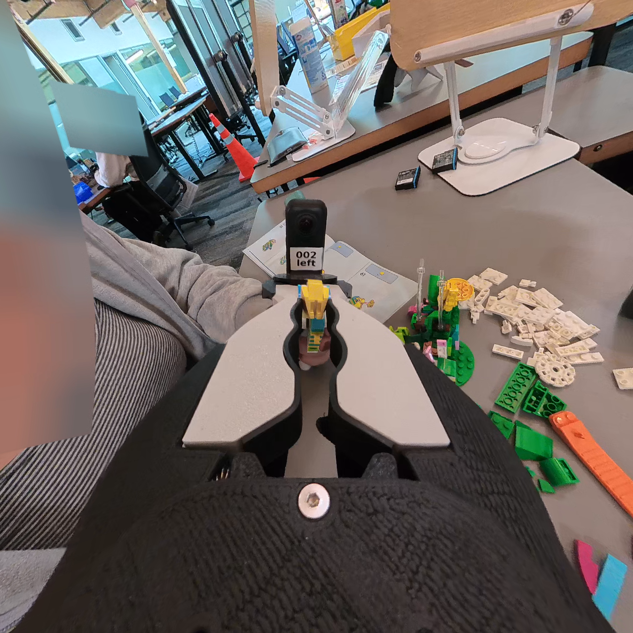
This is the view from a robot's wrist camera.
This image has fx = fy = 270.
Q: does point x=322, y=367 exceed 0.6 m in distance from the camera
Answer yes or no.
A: No.
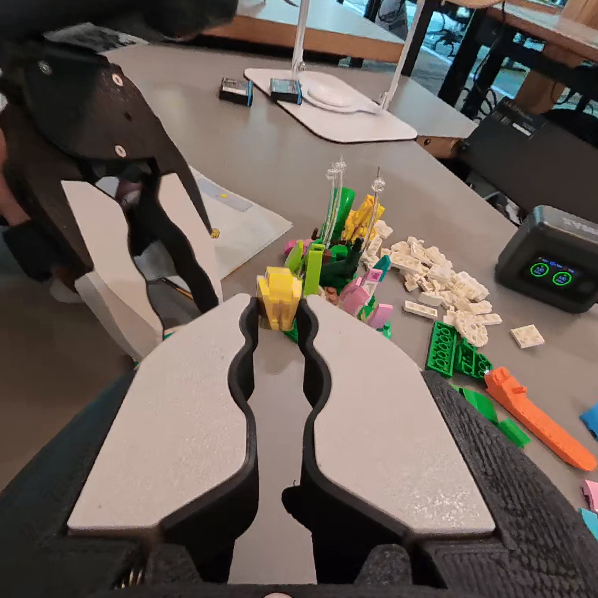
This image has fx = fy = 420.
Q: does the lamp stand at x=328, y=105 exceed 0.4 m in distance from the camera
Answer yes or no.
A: Yes.
